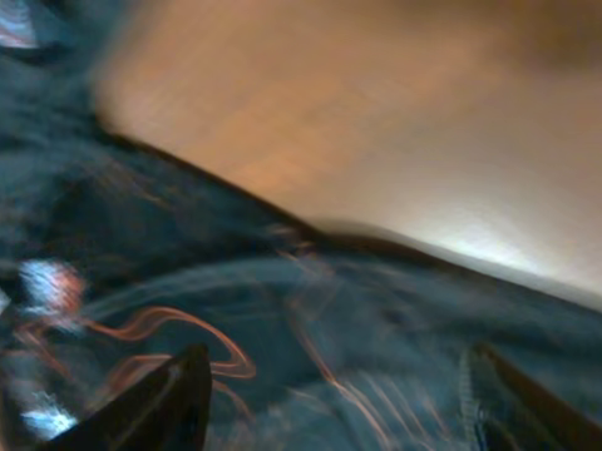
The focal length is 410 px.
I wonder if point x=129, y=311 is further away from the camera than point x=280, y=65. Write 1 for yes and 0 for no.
1
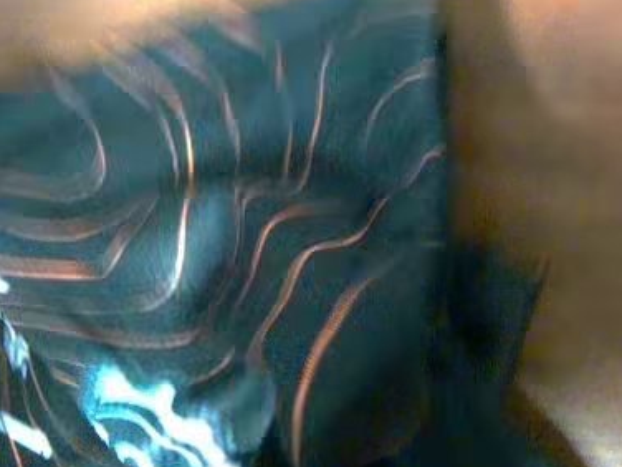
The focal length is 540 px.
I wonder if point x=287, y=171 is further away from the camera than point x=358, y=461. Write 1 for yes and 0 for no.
1
